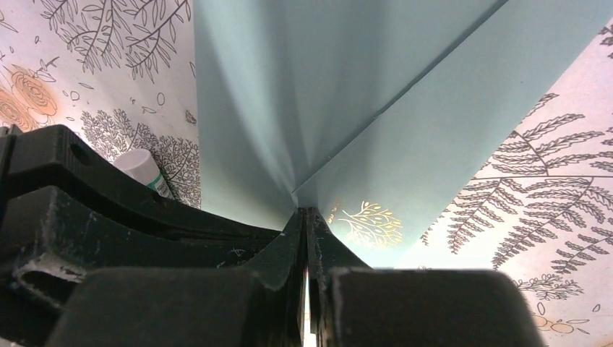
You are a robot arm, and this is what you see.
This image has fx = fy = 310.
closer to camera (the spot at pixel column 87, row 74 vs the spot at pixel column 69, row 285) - the spot at pixel column 69, row 285
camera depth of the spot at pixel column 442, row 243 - 136 mm
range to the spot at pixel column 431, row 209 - 124 mm
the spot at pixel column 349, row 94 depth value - 106 mm
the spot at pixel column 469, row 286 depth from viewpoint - 32 mm
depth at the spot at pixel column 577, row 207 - 103 mm
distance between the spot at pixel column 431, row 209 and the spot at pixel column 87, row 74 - 168 mm
